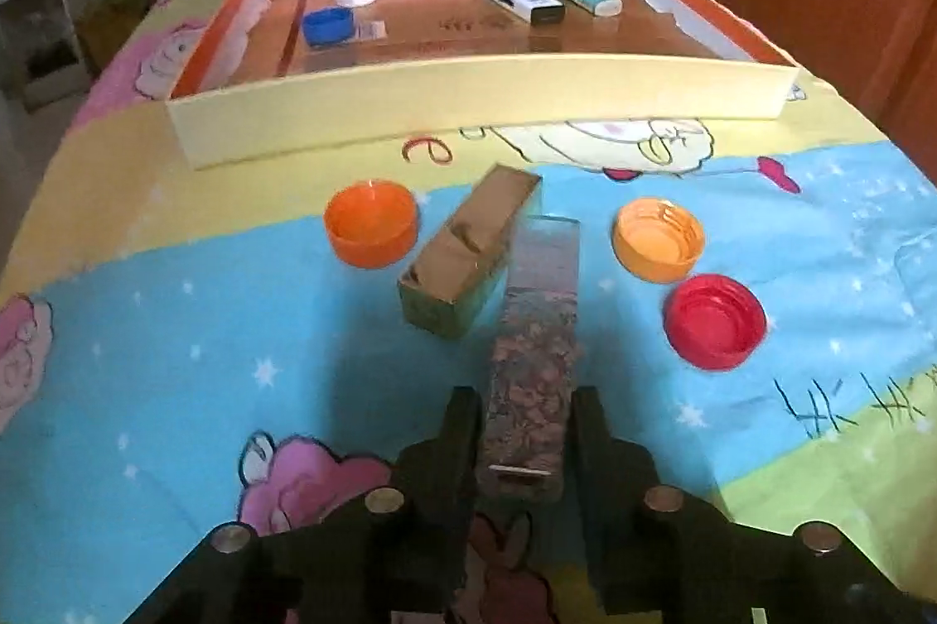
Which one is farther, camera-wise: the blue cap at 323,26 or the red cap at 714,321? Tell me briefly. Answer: The blue cap lies farther out.
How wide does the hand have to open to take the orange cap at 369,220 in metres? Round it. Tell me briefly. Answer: Maybe 0.03 meters.
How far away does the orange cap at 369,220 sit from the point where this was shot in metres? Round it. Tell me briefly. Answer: Around 0.16 meters.
